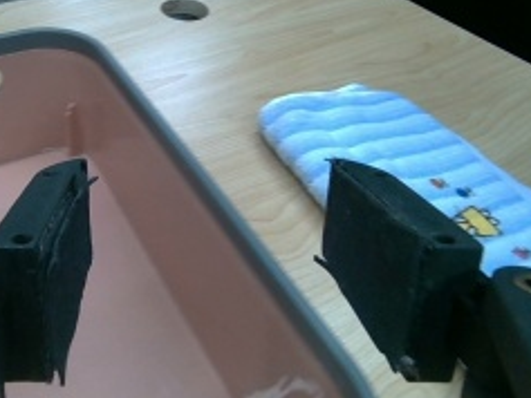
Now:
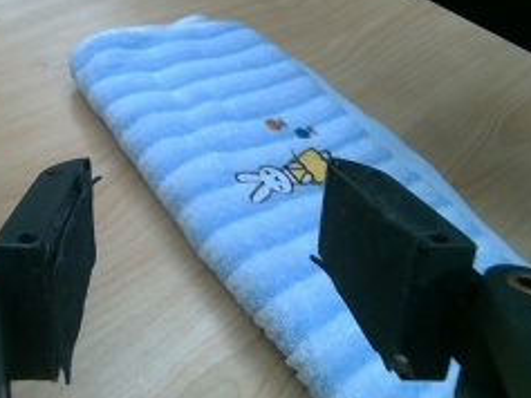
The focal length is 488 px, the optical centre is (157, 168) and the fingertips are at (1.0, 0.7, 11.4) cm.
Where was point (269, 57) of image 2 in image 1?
[426, 124]
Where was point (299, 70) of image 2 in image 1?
[453, 138]
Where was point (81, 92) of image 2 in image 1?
[268, 143]
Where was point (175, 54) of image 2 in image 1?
[347, 117]
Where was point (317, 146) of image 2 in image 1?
[476, 205]
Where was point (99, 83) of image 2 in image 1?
[290, 138]
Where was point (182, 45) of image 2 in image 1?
[351, 110]
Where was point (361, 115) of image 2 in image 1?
[513, 181]
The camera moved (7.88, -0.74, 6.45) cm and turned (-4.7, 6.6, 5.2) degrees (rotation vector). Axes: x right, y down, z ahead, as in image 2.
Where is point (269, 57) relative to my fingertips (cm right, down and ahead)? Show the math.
Same point in image 1: (426, 124)
Lens distortion: small
Corrected for the turn = (426, 124) rotated by (4.7, -6.6, -5.2) degrees = (353, 66)
Shift in x = 353 - 269 = 84 px
Pixels from centre = 353 - 157 = 196 px
Depth = (focal length × move right - pixels from centre × move ahead) / shift = (488 × 7.88 - 196 × 6.45) / 84 = (3845.44 - 1264.2) / 84 = 2581.24 / 84 = 30.7 cm
Right of the camera = (x - centre x) × depth / focal length = (269 - 157) × 30.7 / 488 = 7.0 cm
Down from the camera = (y - centre y) × depth / focal length = (57 - 168) × 30.7 / 488 = -7.0 cm
From the fingertips = (right, down, depth) - fingertips = (7.0, -7.0, 30.7) - (1.0, 0.7, 11.4) = (6.0, -7.7, 19.3) cm
Between the fingers? no
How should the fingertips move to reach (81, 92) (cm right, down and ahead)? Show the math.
Same point in image 1: (268, 143)
Lens distortion: small
Corrected for the turn = (268, 143) rotated by (4.7, -6.6, -5.2) degrees = (206, 96)
Shift in x = 206 - 81 = 125 px
Pixels from centre = 206 - 157 = 49 px
Depth = (focal length × move right - pixels from centre × move ahead) / shift = (488 × 7.88 - 49 × 6.45) / 125 = (3845.44 - 316.05) / 125 = 3529.39 / 125 = 28.2 cm
Right of the camera = (x - centre x) × depth / focal length = (81 - 157) × 28.2 / 488 = -4.4 cm
Down from the camera = (y - centre y) × depth / focal length = (92 - 168) × 28.2 / 488 = -4.4 cm
From the fingertips = (right, down, depth) - fingertips = (-4.4, -4.4, 28.2) - (1.0, 0.7, 11.4) = (-5.4, -5.1, 16.8) cm
Between the fingers? no
